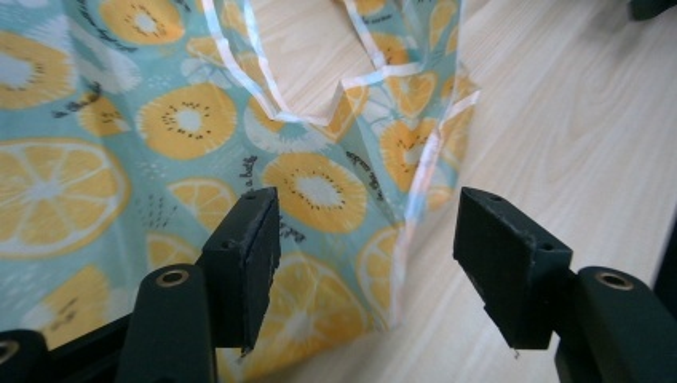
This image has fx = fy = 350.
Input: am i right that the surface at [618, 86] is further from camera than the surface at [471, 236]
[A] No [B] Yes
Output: B
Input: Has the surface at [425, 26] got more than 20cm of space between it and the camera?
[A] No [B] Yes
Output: B
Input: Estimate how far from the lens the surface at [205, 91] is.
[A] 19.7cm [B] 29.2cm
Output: A
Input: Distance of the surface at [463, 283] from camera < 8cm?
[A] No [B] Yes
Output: A
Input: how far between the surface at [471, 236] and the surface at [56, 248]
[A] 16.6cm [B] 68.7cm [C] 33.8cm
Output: A
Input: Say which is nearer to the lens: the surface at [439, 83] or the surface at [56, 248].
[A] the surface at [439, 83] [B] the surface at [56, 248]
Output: B
